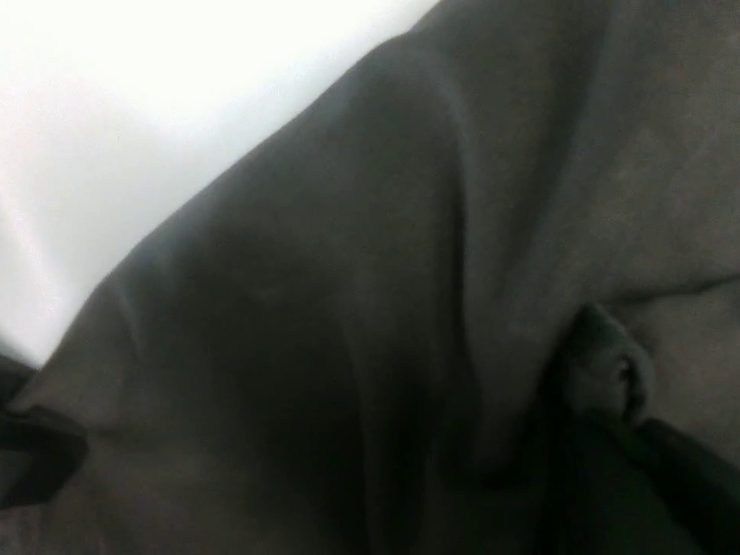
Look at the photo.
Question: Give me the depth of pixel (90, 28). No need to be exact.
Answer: about 21 cm

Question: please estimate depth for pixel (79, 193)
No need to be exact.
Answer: about 20 cm

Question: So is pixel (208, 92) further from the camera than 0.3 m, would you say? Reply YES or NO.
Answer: NO

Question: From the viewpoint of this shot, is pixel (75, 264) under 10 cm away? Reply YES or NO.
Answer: NO

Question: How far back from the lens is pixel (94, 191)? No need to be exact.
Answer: about 20 cm

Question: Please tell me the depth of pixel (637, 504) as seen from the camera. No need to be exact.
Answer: about 9 cm

